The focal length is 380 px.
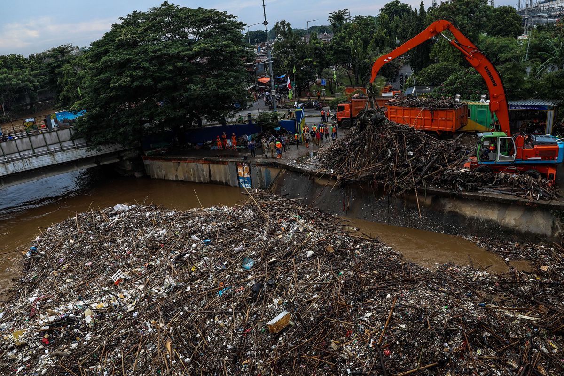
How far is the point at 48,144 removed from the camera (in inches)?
955

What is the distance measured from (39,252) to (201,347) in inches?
397

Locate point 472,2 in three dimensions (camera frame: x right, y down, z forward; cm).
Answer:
(2178, -2119, 4347)

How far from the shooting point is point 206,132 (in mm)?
27297

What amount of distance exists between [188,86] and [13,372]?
1753 centimetres

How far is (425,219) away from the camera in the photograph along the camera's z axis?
15.1m

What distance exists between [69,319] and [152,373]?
3492mm

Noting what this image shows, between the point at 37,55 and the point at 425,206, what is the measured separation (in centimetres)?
6343

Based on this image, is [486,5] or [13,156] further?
[486,5]

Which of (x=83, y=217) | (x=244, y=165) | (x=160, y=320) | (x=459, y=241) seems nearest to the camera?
(x=160, y=320)

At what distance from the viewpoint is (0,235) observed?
20344 millimetres

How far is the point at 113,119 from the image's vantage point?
25062 mm

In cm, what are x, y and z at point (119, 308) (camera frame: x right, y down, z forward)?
(-461, 340, 1077)

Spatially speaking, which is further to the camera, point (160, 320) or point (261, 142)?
point (261, 142)

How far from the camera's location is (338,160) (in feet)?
57.6

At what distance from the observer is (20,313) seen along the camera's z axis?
11445 mm

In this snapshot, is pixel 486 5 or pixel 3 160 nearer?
pixel 3 160

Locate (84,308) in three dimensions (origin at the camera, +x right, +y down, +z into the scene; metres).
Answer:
(-5.59, 3.42, 10.78)

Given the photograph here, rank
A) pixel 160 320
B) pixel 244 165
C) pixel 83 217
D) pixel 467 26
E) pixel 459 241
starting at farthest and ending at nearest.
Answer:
pixel 467 26
pixel 244 165
pixel 83 217
pixel 459 241
pixel 160 320

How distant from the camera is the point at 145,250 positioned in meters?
13.2

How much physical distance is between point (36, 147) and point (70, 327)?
1794cm

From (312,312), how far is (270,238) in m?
4.08

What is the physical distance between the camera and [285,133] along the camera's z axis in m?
25.2
